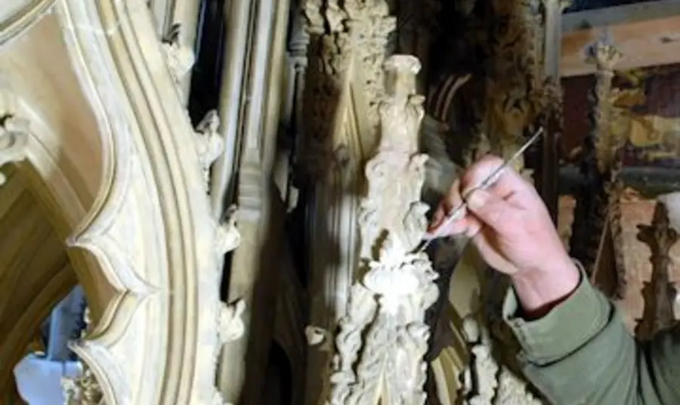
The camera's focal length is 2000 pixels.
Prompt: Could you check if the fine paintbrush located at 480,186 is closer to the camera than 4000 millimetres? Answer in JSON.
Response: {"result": true}

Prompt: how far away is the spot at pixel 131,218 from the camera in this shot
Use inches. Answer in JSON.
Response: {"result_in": 69.8}

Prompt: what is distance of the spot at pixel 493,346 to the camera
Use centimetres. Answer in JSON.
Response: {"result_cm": 197.3}

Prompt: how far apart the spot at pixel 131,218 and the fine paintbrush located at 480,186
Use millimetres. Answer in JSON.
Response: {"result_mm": 313}

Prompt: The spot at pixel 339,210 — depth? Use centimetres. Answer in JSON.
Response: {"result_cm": 213.3}

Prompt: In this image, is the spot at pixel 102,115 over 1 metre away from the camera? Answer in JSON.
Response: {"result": true}

